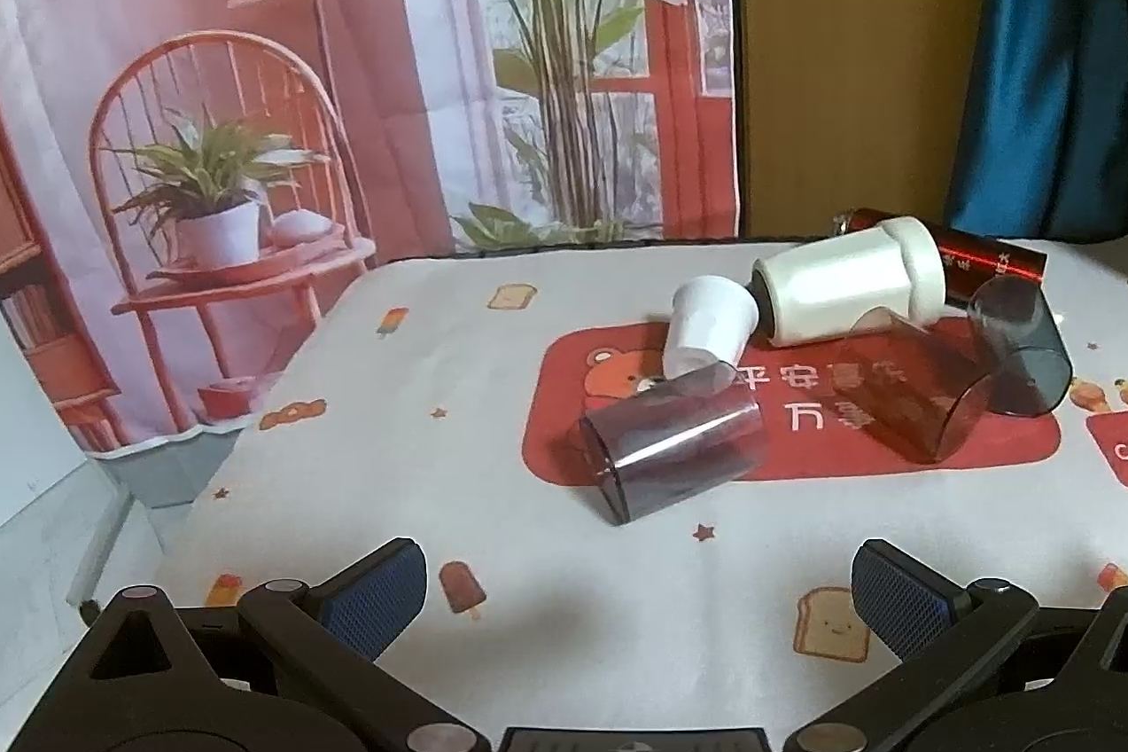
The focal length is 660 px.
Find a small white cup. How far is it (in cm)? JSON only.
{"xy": [711, 325], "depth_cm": 44.4}
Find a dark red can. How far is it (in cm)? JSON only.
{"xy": [987, 256], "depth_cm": 49.0}
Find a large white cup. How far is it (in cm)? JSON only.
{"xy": [850, 292], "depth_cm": 45.9}
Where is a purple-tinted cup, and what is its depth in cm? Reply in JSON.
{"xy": [672, 445], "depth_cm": 35.5}
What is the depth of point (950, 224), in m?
0.65
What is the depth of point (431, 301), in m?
0.60
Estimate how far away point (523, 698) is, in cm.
29.3
